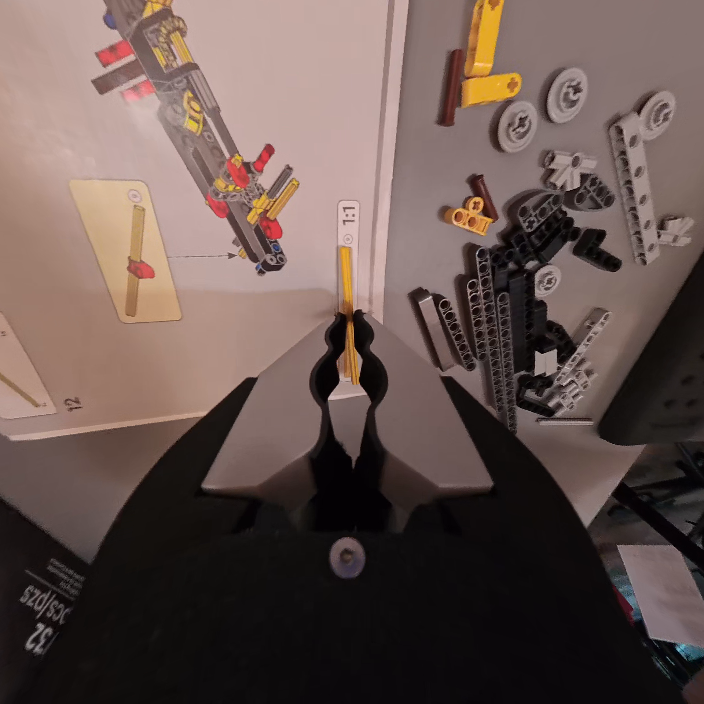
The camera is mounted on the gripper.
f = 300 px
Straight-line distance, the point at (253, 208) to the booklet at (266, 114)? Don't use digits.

Three centimetres

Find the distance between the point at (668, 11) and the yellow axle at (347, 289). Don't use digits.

Eighteen centimetres

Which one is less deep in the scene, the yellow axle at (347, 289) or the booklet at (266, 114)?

The booklet

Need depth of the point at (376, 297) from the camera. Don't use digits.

Sixteen centimetres

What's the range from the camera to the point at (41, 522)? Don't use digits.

Seventeen centimetres

